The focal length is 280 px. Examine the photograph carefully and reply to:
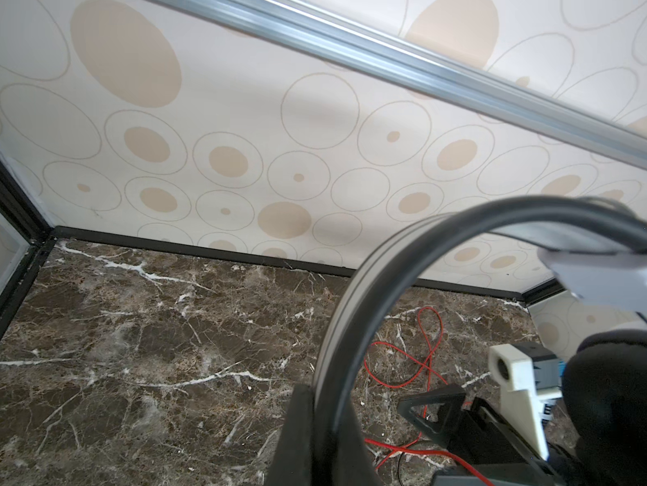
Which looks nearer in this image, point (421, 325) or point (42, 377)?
point (42, 377)

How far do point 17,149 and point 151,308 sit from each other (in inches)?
11.09

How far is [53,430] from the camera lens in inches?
14.14

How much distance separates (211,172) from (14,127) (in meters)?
0.25

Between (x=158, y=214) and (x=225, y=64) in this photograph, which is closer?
(x=225, y=64)

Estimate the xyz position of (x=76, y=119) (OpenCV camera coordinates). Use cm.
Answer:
(-32.3, -15.0, 35.3)

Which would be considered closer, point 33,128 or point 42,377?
point 33,128

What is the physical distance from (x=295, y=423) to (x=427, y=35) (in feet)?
1.18

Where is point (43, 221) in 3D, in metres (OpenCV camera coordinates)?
(-0.503, -0.036, 0.484)

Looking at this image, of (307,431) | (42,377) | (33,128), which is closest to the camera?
(307,431)

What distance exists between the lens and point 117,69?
31.0cm

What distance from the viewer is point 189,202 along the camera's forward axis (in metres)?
0.48

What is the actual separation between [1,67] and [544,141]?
701 millimetres

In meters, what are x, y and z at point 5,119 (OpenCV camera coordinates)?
(-0.410, -0.149, 0.346)

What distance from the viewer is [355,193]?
0.49 m

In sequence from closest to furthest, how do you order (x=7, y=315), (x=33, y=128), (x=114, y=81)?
1. (x=114, y=81)
2. (x=33, y=128)
3. (x=7, y=315)

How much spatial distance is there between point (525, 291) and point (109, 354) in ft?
3.32

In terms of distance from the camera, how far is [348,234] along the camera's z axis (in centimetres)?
58.5

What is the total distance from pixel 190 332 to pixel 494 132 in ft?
1.85

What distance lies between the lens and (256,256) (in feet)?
1.96

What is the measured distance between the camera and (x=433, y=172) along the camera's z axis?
459 mm

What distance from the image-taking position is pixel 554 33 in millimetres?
300

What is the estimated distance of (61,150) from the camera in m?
0.39
